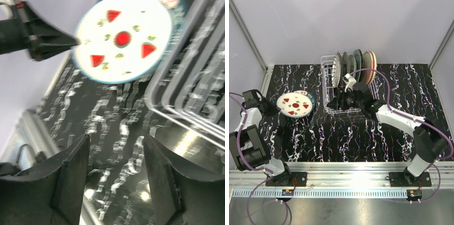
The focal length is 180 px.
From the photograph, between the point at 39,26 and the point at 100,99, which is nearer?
the point at 39,26

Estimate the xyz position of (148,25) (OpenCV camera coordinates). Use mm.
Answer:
(70, -170, 358)

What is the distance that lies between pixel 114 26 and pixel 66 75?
214 millimetres

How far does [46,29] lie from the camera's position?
367mm

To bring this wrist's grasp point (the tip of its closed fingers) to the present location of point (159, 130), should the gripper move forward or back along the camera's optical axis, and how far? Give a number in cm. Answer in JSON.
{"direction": "forward", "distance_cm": 17.8}

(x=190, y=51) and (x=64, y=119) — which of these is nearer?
(x=190, y=51)

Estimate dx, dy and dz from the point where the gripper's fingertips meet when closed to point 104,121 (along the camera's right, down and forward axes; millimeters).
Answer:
(-21, 0, 268)

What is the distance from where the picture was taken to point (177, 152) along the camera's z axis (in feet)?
0.982

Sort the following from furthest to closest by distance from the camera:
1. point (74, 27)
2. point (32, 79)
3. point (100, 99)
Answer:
point (32, 79) → point (74, 27) → point (100, 99)

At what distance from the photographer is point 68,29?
23.37 inches

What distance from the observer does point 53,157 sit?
9.6 cm

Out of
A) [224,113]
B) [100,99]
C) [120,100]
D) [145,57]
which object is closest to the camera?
[224,113]

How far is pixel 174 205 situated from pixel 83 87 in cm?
44.7

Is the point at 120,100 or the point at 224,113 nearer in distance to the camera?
the point at 224,113

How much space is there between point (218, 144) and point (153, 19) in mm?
254

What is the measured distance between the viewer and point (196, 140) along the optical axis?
28.3 cm

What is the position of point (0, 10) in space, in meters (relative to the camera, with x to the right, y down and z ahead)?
(-0.293, -0.266, 0.487)

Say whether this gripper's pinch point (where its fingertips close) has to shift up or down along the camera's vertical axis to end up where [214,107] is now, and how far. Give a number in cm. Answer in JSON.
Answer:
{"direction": "up", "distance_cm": 2.9}

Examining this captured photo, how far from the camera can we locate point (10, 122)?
27.02 inches

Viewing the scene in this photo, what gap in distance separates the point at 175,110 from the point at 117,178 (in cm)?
17.6

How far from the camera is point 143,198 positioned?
1.053 feet

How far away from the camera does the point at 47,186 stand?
60 millimetres

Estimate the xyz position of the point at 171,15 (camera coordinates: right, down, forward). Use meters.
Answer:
(0.108, -0.179, 0.333)

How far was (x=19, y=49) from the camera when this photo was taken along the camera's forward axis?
0.358 meters

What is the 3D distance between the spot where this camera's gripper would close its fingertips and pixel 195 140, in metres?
0.187

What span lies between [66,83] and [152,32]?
29.5 cm

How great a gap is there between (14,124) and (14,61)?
244mm
